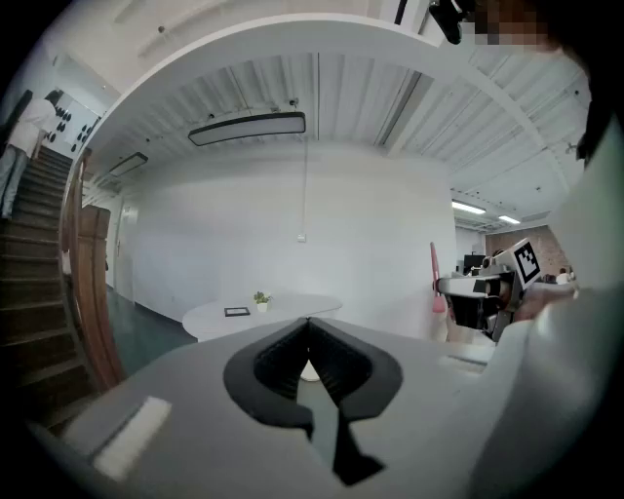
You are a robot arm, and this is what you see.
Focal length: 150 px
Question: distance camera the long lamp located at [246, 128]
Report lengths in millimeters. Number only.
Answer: 1076

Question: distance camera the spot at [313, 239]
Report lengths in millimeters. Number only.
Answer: 1572

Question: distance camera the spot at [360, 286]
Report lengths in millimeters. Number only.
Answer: 1505

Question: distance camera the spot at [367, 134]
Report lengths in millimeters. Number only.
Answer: 1542

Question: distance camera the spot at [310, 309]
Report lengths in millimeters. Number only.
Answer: 1057

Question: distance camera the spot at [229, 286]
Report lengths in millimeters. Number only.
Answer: 1571

